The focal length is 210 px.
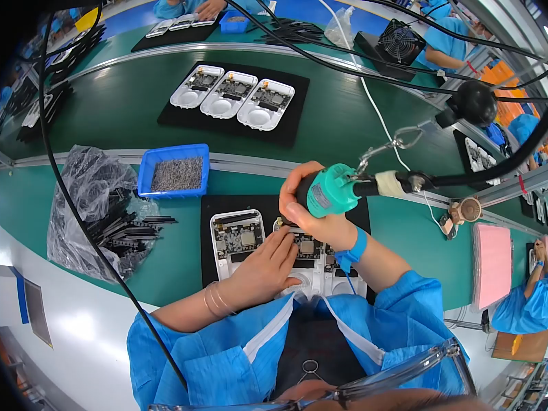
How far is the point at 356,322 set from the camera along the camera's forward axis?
0.225 meters

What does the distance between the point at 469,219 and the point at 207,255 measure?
65.6 centimetres

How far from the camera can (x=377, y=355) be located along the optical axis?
0.152 metres

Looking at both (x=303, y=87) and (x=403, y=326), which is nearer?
(x=403, y=326)

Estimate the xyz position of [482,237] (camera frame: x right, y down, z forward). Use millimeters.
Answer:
(663, 91, 415)

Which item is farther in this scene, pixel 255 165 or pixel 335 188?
pixel 255 165

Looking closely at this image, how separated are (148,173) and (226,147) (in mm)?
180

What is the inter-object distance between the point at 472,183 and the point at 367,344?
0.744 metres

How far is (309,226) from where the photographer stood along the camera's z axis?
21.2cm

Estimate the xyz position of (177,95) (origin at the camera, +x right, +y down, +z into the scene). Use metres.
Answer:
(-0.253, -0.284, 0.450)

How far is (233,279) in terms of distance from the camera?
0.311 m

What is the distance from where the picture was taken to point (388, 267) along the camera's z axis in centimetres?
28.6

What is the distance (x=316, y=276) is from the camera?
36.6 cm

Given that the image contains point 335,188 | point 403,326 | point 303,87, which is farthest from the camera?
point 303,87

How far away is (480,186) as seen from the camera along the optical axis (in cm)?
51.3

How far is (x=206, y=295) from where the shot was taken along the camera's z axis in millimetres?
293

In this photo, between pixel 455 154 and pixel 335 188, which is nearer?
pixel 335 188

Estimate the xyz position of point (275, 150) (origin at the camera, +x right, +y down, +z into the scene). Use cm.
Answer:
(0.2, -12.0, 44.9)

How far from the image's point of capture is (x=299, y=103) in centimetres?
48.4

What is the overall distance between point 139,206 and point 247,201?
241mm

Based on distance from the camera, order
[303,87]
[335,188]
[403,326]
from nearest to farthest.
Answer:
[335,188], [403,326], [303,87]

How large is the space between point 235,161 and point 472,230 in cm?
73.0

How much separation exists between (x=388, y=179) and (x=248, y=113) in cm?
40.5
